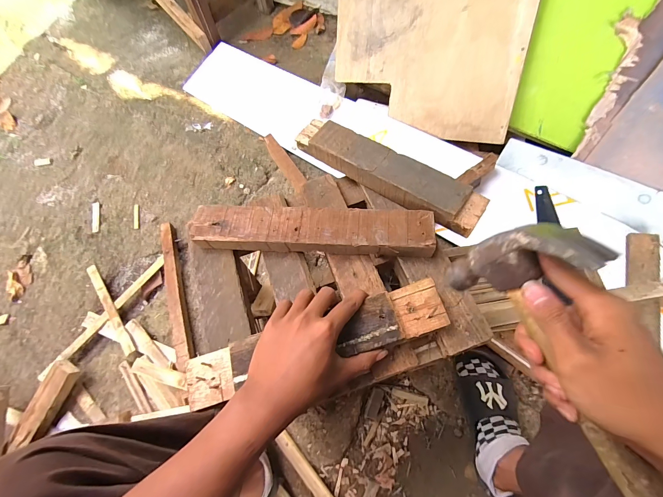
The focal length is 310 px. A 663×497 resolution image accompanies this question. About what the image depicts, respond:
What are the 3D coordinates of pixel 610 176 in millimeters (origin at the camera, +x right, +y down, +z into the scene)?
(648, -168, 725)

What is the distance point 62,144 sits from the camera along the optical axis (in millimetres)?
1085

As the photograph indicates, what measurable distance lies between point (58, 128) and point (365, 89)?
43.07 inches

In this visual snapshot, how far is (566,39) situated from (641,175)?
35.7 centimetres

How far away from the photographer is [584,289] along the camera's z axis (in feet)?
0.742

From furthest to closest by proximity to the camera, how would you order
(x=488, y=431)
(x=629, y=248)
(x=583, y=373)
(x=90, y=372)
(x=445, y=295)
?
(x=90, y=372) → (x=629, y=248) → (x=488, y=431) → (x=445, y=295) → (x=583, y=373)

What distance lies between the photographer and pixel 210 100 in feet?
3.618

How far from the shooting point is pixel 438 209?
41.4 centimetres

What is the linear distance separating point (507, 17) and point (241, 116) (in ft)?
2.613

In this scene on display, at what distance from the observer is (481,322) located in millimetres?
383

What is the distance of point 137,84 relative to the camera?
3.814 ft

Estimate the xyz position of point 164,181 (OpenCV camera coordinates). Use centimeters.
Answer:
(-54.2, -21.9, 101.2)

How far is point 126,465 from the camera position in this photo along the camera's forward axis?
317 mm

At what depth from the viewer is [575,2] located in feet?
2.232

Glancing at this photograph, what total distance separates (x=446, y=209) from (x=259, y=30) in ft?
3.939

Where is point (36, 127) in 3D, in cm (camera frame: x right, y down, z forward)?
(-106.3, -43.5, 112.4)

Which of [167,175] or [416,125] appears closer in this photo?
[416,125]

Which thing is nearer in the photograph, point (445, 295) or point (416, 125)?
point (445, 295)

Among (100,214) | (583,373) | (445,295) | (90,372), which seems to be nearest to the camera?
(583,373)

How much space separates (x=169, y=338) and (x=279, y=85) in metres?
0.844

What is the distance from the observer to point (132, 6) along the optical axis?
4.366ft

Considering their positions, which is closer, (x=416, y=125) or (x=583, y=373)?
(x=583, y=373)

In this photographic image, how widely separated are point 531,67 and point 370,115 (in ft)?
1.375
